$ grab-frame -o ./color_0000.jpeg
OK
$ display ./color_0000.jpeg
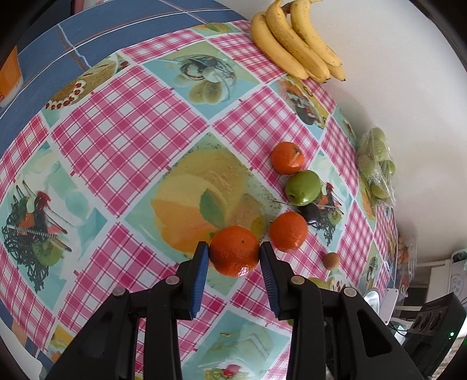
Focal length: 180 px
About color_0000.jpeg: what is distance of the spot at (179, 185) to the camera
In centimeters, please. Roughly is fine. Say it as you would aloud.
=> fifteen centimetres
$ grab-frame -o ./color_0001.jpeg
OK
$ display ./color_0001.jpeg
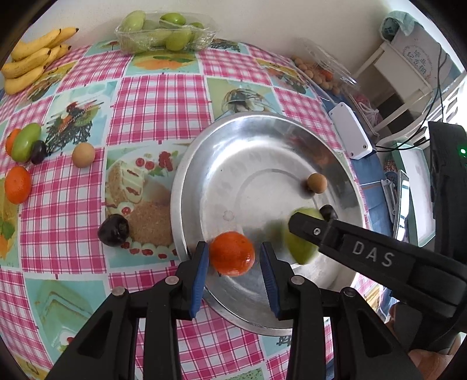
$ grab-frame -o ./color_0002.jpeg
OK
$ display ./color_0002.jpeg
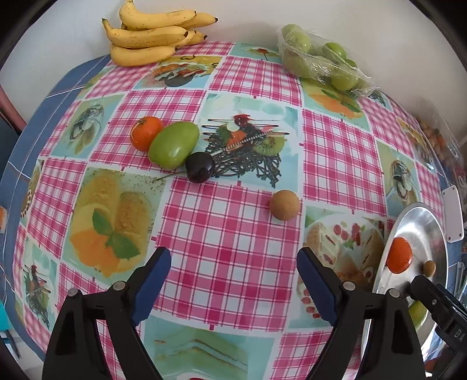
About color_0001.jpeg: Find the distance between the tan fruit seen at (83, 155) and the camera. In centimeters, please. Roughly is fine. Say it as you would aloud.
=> twelve centimetres
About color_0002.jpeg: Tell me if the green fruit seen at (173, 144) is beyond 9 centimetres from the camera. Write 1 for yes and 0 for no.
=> 1
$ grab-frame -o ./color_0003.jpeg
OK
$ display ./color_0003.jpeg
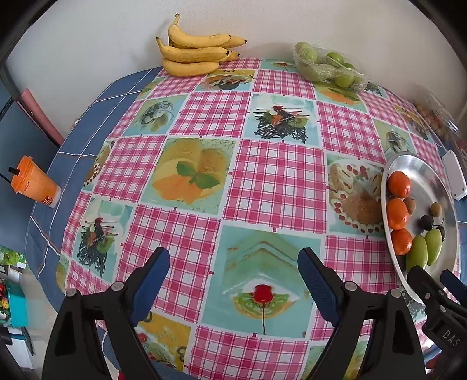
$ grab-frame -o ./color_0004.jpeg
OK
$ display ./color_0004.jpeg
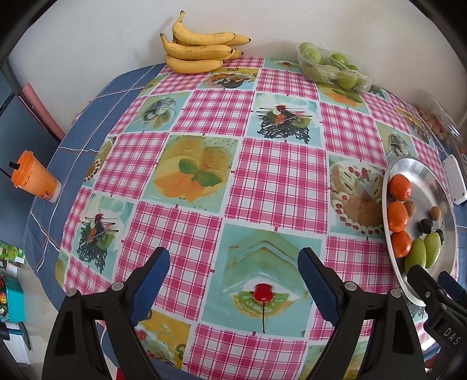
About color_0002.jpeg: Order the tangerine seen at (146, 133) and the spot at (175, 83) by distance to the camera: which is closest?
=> the tangerine seen at (146, 133)
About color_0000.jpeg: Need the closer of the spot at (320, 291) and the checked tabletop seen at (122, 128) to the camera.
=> the spot at (320, 291)
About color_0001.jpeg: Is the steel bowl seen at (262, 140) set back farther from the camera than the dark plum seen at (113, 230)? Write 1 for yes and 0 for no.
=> 1
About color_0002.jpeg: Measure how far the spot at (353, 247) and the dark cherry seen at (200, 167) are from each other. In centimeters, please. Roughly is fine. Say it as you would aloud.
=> seventeen centimetres
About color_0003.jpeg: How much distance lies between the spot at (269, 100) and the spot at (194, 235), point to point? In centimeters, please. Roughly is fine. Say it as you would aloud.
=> twenty-six centimetres
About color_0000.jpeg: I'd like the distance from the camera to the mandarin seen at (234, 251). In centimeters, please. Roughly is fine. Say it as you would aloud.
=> eleven centimetres
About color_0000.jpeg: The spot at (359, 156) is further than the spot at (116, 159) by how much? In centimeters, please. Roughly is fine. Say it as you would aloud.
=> seventeen centimetres
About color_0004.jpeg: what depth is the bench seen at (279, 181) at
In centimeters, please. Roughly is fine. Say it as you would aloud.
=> twenty-two centimetres
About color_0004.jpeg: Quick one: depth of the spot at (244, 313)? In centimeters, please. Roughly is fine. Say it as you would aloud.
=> sixteen centimetres
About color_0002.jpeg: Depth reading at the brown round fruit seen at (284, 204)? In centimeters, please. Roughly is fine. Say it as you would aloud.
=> fourteen centimetres
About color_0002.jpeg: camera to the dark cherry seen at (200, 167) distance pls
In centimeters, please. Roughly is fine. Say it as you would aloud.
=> fifteen centimetres
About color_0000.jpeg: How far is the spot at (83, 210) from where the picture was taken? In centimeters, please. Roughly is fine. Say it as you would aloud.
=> eleven centimetres
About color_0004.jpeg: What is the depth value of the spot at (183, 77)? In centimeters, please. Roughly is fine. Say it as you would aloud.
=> thirty-six centimetres
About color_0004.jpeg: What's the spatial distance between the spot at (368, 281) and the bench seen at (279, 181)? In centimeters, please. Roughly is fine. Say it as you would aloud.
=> seventeen centimetres
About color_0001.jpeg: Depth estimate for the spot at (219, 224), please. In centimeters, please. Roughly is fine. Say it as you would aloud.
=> sixteen centimetres
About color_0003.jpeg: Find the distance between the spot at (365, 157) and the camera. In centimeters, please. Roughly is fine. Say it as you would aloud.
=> twenty-two centimetres
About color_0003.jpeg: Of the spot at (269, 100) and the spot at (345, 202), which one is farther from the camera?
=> the spot at (269, 100)
